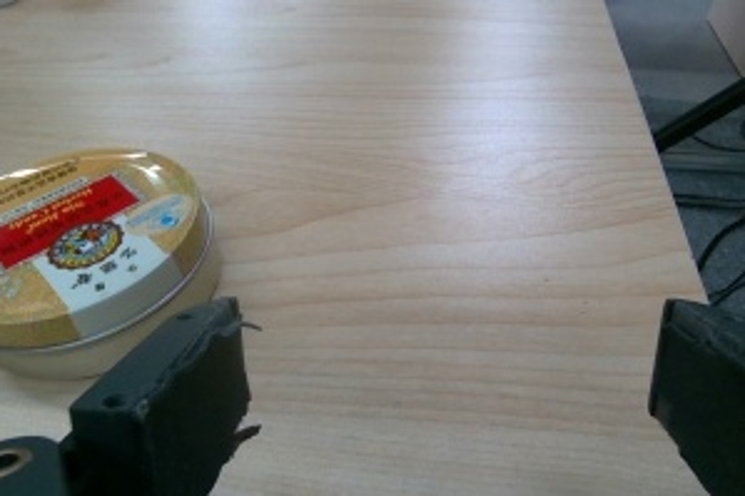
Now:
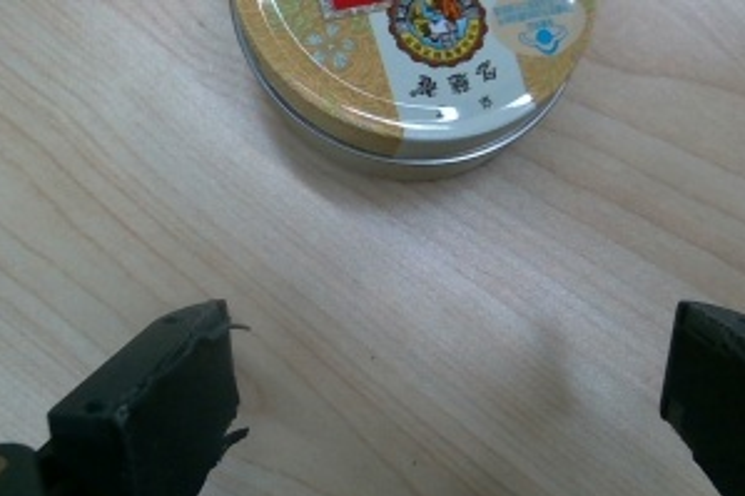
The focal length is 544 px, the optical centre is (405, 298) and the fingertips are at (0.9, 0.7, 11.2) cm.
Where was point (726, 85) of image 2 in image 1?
[357, 207]
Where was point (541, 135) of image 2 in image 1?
[231, 290]
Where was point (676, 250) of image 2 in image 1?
[373, 308]
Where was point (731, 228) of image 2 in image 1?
[408, 276]
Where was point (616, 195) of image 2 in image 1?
[308, 298]
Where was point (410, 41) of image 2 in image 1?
[66, 261]
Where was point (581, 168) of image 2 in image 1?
[271, 295]
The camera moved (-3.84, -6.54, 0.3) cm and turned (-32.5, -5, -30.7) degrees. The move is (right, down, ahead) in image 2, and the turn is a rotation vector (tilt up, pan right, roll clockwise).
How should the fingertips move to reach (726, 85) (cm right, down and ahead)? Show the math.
In image 1: (357, 207)
Lens distortion: small
Corrected for the turn = (357, 207) rotated by (32.5, 5, 30.7) degrees = (568, -176)
Disparity in y = -176 - 85 = -261 px
Pixels from centre = -176 - 298 = -474 px
Depth = (focal length * move down - pixels from centre * move ahead) / disparity = (544 * (-6.54) - (-474) * 0.3) / (-261) = (-3557.76 - (-142.2)) / (-261) = -3415.56 / (-261) = 13.1 cm
Right of the camera = (x - centre x) * depth / focal length = (726 - 405) * 13.1 / 544 = 7.7 cm
Down from the camera = (y - centre y) * depth / focal length = (85 - 298) * 13.1 / 544 = -5.1 cm
From the fingertips = (right, down, depth) - fingertips = (7.7, -5.1, 13.1) - (0.9, 0.7, 11.2) = (6.8, -5.8, 1.9) cm
Between the fingers? no
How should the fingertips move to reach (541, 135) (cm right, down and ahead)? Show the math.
In image 1: (231, 290)
Lens distortion: small
Corrected for the turn = (231, 290) rotated by (32.5, 5, 30.7) degrees = (375, -143)
Disparity in y = -143 - 135 = -278 px
Pixels from centre = -143 - 298 = -441 px
Depth = (focal length * move down - pixels from centre * move ahead) / disparity = (544 * (-6.54) - (-441) * 0.3) / (-278) = (-3557.76 - (-132.3)) / (-278) = -3425.46 / (-278) = 12.3 cm
Right of the camera = (x - centre x) * depth / focal length = (541 - 405) * 12.3 / 544 = 3.1 cm
Down from the camera = (y - centre y) * depth / focal length = (135 - 298) * 12.3 / 544 = -3.7 cm
From the fingertips = (right, down, depth) - fingertips = (3.1, -3.7, 12.3) - (0.9, 0.7, 11.2) = (2.2, -4.4, 1.1) cm
Between the fingers? no
